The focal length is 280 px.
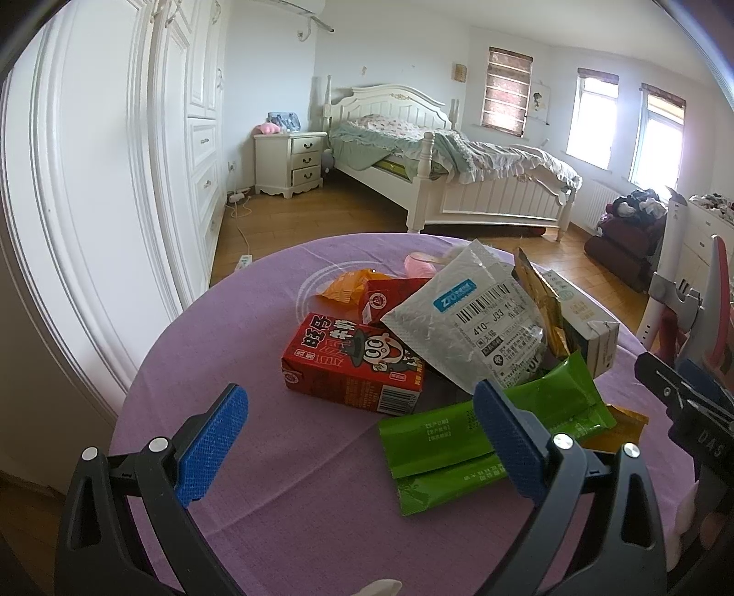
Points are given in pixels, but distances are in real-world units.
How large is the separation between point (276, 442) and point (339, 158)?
2.777 m

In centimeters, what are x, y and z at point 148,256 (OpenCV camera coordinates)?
(-39.8, -9.6, 41.7)

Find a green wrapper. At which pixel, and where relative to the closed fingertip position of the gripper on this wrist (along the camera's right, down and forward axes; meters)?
(459, 436), offset (0.053, 0.034, 0.002)

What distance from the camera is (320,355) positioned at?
0.162m

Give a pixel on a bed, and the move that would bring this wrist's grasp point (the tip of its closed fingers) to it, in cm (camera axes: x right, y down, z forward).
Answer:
(450, 173), offset (50.5, -78.0, 126.1)

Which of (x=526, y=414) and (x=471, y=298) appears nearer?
(x=526, y=414)

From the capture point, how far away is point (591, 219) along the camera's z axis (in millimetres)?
2353

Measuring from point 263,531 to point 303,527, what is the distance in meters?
0.021

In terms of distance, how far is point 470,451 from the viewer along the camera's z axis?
130 mm

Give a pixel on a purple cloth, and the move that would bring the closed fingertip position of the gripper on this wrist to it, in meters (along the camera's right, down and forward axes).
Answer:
[257,463], offset (-0.057, 0.052, 0.003)

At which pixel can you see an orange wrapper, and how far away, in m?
(344,286), 0.229 m

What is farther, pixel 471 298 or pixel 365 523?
pixel 471 298

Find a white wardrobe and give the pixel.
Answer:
(115, 183)

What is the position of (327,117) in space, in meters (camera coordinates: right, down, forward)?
(-0.350, -2.087, 2.578)

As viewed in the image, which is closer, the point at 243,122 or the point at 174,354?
the point at 174,354

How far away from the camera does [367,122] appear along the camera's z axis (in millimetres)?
2523

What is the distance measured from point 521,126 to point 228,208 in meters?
3.911

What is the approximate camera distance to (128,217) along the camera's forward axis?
32.7cm

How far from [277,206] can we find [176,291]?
1707mm

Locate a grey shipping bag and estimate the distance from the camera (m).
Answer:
(473,320), 0.165 m

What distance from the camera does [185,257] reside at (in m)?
0.626

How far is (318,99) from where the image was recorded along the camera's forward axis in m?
2.440

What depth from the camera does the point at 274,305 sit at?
0.782 feet
